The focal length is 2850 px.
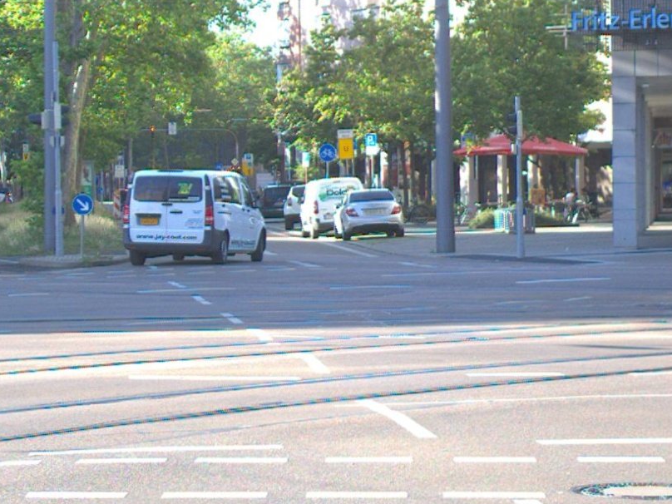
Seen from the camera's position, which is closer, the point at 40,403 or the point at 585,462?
the point at 585,462

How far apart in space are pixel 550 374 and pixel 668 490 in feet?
27.9

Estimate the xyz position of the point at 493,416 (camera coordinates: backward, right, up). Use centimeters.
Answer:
(-1903, 105, -109)

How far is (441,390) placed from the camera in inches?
852

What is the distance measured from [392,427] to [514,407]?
5.61 ft

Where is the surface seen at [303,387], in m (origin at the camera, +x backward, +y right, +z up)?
(-22.19, -0.25, -1.05)

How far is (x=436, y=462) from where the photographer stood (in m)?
16.1

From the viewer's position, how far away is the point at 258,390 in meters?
21.7

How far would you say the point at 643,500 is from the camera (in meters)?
14.2

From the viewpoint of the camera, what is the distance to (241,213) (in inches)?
2168

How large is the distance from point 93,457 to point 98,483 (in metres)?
1.72

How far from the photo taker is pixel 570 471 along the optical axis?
15522 millimetres

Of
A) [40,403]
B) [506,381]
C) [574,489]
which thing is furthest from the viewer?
[506,381]

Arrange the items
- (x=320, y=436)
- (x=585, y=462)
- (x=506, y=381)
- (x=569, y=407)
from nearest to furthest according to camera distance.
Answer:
(x=585, y=462)
(x=320, y=436)
(x=569, y=407)
(x=506, y=381)

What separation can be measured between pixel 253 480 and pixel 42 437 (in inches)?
134

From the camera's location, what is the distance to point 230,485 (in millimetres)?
14935

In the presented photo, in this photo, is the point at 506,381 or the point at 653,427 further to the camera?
the point at 506,381

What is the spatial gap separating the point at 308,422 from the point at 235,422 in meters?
0.49

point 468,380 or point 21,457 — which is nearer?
point 21,457

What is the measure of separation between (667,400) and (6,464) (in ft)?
18.6

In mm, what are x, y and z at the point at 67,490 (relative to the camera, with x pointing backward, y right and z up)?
(-14544, -1370, -1210)

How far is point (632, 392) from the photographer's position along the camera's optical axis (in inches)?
831

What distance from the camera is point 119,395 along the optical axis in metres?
21.5
